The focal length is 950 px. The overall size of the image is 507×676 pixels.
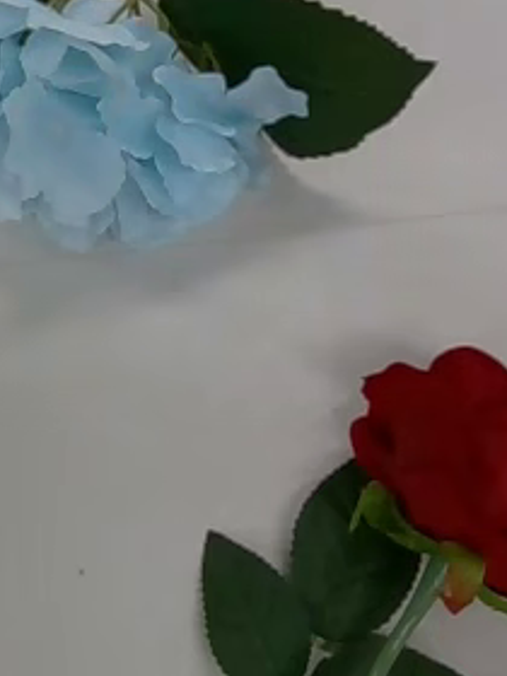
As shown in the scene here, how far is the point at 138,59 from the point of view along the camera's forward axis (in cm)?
30.8

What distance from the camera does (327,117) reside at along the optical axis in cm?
33.7

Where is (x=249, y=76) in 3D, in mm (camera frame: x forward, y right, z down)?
(339, -1, -95)

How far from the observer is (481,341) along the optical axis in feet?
1.183

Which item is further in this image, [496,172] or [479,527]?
[496,172]

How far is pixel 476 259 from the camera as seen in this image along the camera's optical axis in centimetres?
37.0

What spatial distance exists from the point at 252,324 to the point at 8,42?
0.436 ft

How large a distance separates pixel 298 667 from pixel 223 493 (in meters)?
0.061

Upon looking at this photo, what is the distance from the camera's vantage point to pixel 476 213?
37.7 centimetres

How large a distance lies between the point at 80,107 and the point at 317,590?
0.586 feet

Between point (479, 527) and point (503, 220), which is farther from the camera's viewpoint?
point (503, 220)

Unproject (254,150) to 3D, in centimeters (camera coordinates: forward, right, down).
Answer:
(33.0, 0.0, -6.5)

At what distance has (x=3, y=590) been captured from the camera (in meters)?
0.317

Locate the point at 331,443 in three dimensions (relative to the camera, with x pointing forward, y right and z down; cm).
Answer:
(34.4, 2.7, 3.7)

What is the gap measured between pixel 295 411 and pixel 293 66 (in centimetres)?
12.2

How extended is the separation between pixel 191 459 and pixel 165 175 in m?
0.100

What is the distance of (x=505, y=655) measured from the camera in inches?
12.91

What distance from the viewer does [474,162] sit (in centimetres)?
38.3

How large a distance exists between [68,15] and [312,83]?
8.7 centimetres

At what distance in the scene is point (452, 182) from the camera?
0.380 metres
